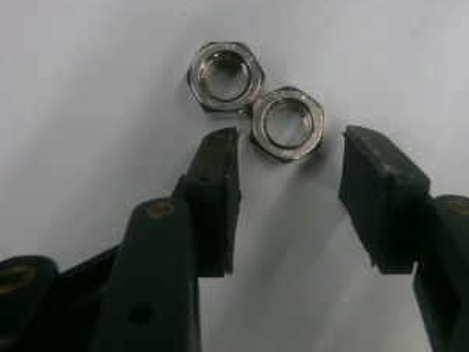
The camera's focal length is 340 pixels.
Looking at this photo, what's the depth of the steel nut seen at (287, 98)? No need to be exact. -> Its depth is about 4 inches.
